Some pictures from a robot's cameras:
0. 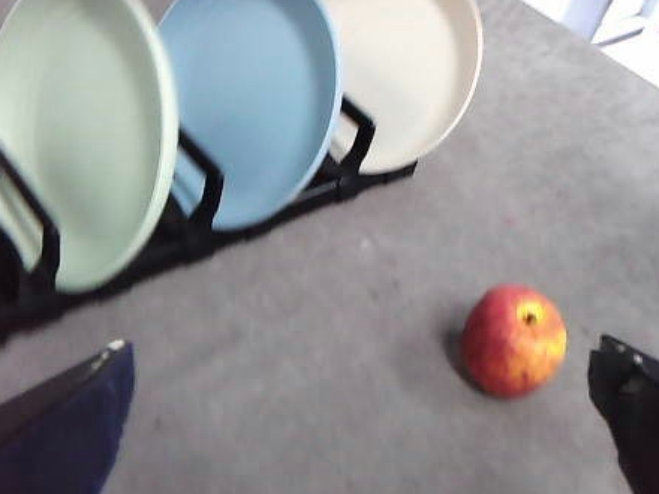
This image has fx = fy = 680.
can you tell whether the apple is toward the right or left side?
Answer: right
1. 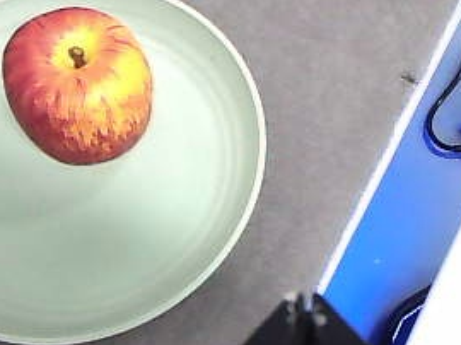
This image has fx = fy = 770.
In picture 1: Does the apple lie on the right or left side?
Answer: left
